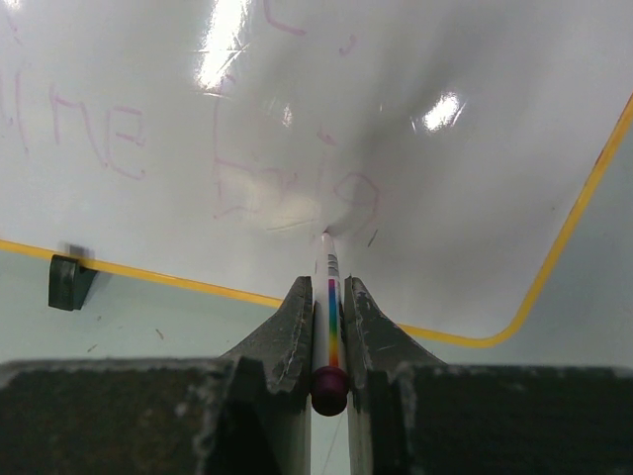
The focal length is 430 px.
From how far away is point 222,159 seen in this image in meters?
0.217

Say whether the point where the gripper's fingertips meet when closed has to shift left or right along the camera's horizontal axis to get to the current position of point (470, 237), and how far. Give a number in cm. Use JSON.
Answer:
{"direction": "right", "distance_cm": 7.9}

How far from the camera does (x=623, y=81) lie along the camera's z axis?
0.635 feet

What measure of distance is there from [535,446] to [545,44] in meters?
0.208

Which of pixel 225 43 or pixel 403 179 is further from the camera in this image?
pixel 403 179

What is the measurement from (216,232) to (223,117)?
0.062 m

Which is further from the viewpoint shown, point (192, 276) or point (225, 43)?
point (192, 276)

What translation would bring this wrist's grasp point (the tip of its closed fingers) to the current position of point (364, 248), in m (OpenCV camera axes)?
(0.021, -0.011, 0.086)

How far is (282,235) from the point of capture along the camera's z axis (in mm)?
233

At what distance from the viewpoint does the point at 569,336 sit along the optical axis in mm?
295

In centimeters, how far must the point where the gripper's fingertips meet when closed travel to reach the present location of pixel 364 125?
9.4

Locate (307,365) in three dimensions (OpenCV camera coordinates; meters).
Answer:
(-0.002, 0.027, 0.091)

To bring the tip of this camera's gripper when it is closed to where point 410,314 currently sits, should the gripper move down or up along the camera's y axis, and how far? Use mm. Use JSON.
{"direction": "down", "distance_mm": 28}

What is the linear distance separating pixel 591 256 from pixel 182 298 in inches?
12.04

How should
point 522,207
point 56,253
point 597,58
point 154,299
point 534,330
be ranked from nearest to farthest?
1. point 597,58
2. point 522,207
3. point 56,253
4. point 154,299
5. point 534,330

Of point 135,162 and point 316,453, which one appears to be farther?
point 316,453

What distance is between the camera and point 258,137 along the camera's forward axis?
0.211 m

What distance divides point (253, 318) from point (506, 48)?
20.2 cm

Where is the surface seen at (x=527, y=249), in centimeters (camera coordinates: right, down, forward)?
(11.8, 0.7, 23.2)

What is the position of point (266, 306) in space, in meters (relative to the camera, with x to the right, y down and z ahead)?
(-0.032, 0.044, 0.272)

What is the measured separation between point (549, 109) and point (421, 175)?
0.068 m

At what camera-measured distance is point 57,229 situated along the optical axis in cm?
23.6

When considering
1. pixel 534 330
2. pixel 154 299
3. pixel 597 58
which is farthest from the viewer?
pixel 534 330

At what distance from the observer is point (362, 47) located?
19.2 cm

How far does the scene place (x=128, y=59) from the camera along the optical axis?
0.198 metres

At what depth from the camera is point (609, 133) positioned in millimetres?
204

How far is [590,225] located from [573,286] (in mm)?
61
